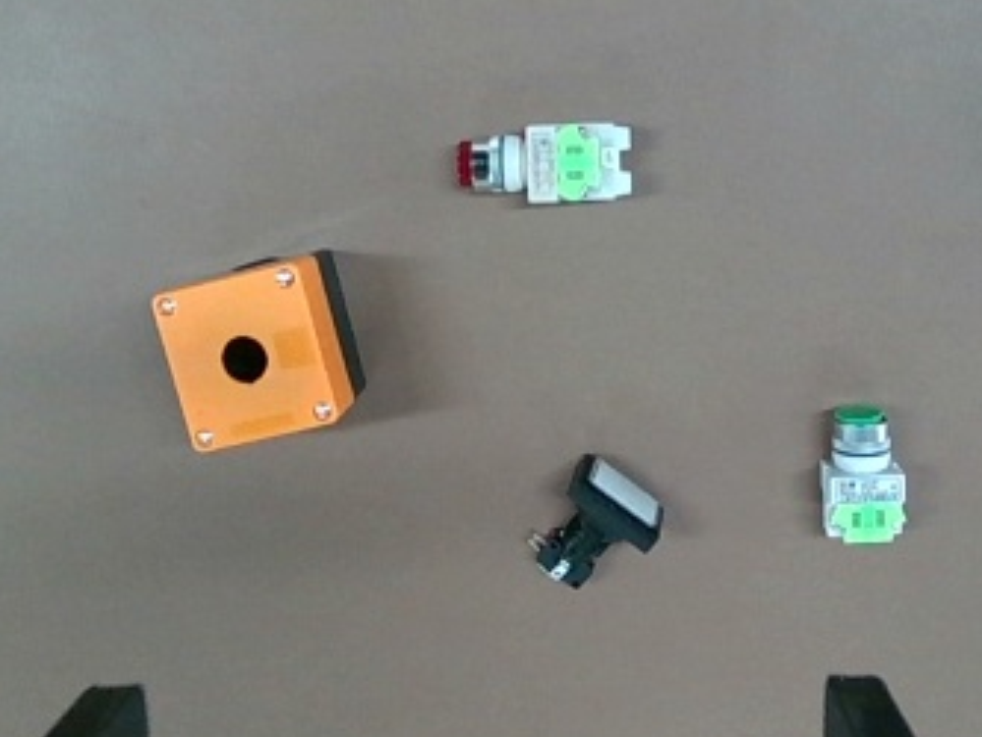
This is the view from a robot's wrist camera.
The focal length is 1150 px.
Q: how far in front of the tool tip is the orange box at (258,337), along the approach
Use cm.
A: 35.7 cm
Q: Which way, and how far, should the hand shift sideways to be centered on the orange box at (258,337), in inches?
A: 5.1 in to the left
